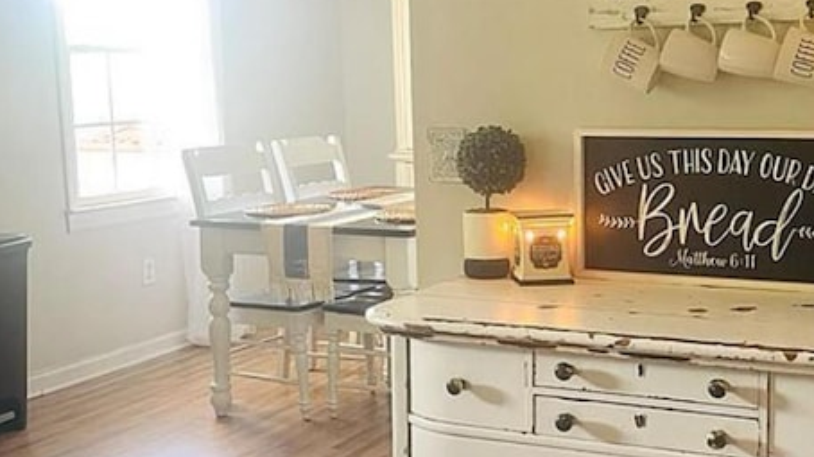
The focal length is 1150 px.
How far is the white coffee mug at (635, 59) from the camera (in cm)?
226.0
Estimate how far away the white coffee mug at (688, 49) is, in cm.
219.3
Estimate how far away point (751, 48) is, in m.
2.133
